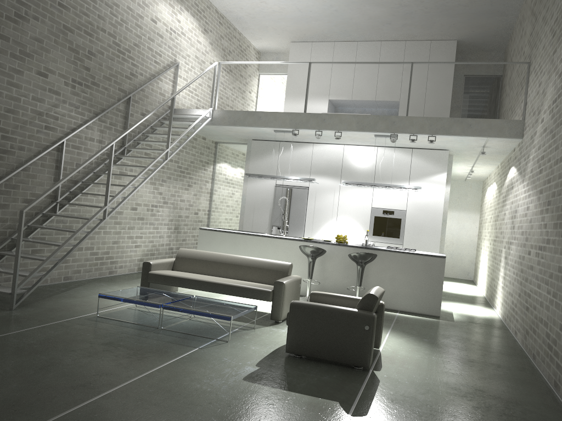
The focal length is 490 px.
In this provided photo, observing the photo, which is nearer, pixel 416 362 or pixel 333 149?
pixel 416 362

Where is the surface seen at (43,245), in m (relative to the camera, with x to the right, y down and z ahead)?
(-3.41, 0.50, 6.98)

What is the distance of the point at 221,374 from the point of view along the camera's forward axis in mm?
4033

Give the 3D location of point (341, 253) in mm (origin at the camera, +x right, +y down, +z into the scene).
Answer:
(1032, 733, 8279)

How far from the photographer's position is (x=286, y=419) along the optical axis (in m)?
3.27

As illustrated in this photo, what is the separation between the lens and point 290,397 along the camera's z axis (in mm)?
3686

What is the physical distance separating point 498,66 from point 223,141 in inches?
278

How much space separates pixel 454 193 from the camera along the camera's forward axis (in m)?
14.9

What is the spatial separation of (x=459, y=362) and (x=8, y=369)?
4241 mm

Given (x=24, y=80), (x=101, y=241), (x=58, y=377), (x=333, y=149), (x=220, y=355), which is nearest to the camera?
(x=58, y=377)

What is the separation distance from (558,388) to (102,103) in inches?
285

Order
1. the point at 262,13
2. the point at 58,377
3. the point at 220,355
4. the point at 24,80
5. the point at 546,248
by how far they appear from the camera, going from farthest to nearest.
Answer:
the point at 262,13 > the point at 24,80 > the point at 546,248 > the point at 220,355 > the point at 58,377

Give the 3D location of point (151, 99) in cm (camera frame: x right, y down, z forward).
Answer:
(-244, -209, 916)

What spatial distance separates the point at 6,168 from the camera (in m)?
6.26

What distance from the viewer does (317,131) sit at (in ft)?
30.0

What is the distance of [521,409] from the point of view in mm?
3926

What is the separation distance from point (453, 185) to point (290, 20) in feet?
23.6

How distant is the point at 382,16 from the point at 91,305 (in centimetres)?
862

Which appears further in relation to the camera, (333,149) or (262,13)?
(262,13)

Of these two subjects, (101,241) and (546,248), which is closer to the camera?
(546,248)

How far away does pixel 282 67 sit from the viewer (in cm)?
1387

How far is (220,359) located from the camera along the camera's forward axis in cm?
444

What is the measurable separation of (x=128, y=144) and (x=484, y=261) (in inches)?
342
